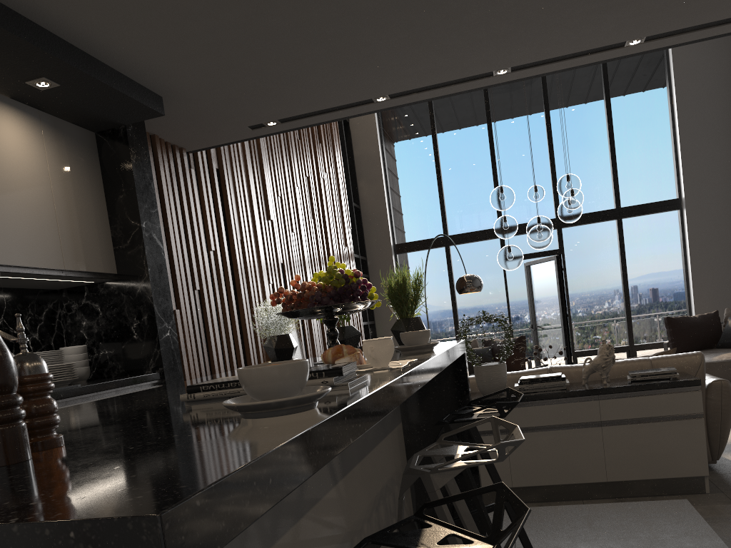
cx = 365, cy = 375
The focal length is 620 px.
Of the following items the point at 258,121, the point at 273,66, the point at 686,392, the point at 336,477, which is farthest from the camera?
the point at 258,121

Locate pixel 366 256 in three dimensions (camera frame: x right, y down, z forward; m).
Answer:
(0.02, -1.92, 10.05)

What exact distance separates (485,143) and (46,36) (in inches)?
319

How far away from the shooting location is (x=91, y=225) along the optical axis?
135 inches

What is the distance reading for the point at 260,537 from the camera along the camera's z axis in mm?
1214

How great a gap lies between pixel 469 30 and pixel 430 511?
2.39m

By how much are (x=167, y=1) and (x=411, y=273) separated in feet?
25.7

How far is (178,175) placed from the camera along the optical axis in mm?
4254

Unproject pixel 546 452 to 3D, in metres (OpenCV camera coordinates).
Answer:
(1.14, 0.48, 3.95)

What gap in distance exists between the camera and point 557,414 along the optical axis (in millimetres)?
3906

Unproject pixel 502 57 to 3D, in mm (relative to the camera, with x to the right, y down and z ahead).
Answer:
(763, -1777, 3488)

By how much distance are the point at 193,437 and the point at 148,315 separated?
10.0ft

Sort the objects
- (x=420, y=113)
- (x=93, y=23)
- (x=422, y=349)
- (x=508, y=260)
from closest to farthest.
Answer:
(x=422, y=349)
(x=93, y=23)
(x=508, y=260)
(x=420, y=113)

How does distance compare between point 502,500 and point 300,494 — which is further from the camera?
point 300,494

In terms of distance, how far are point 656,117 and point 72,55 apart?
874 centimetres

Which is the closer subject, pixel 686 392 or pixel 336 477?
pixel 336 477

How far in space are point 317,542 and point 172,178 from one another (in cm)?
338

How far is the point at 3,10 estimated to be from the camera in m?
2.37

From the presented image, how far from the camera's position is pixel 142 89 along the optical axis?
3.24 meters

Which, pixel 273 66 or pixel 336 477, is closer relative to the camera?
pixel 336 477

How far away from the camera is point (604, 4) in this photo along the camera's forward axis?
3015 mm

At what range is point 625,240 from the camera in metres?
9.36

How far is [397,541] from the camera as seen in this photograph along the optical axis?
38.8 inches
